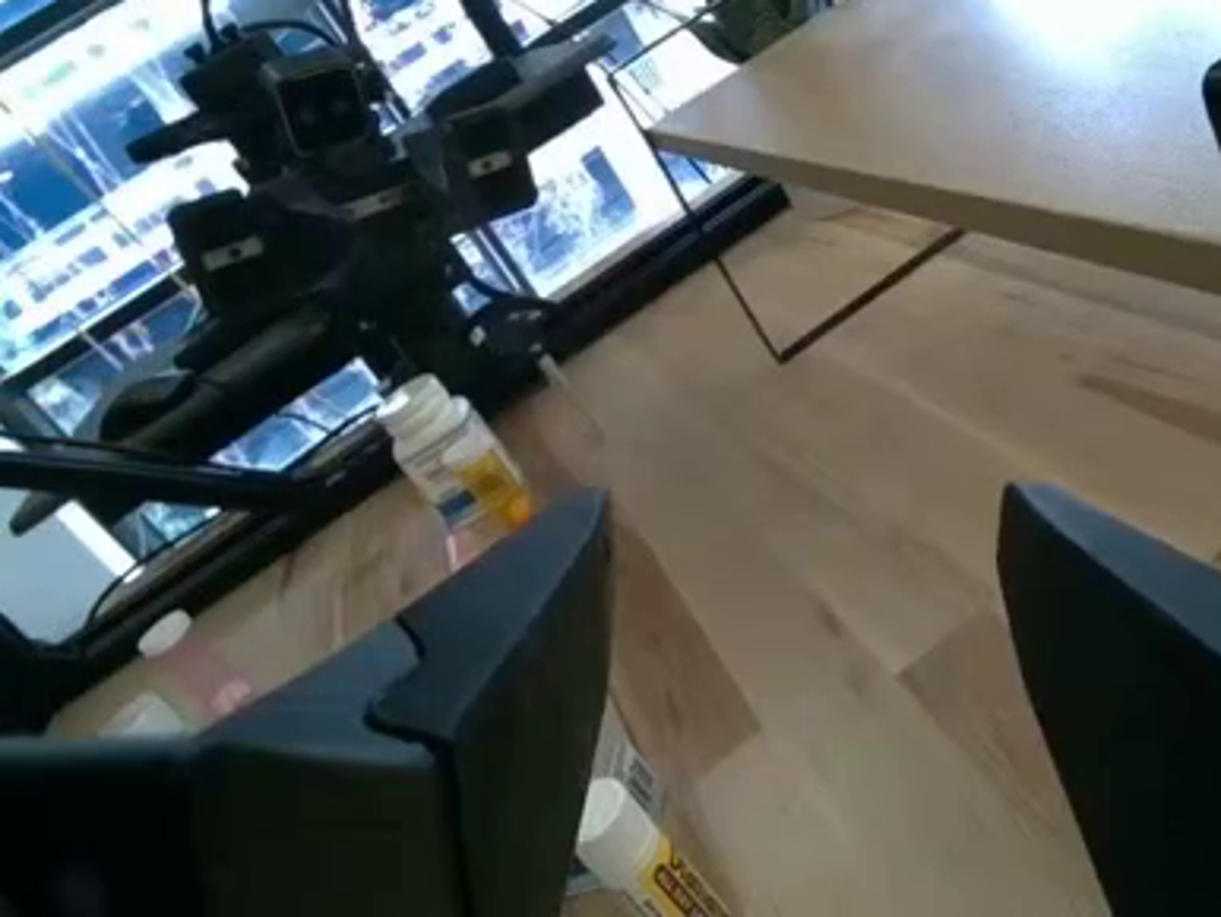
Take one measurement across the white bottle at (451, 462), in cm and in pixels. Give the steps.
Real span ≈ 5.2 cm
Opposite edges: (415, 485), (493, 436)
Span in pixels = √((493 - 415)² + (485 - 436)²) = 92 px
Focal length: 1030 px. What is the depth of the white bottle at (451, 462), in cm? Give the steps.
Distance from the camera = focal length × real span / span in pixels = 1030 × 5.2 / 92 = 58.2 cm
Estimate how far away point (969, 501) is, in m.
0.39
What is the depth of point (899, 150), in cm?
28.8
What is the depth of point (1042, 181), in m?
0.22
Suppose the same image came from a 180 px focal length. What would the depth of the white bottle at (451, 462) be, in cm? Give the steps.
Distance from the camera = focal length × real span / span in pixels = 180 × 5.2 / 92 = 10.2 cm
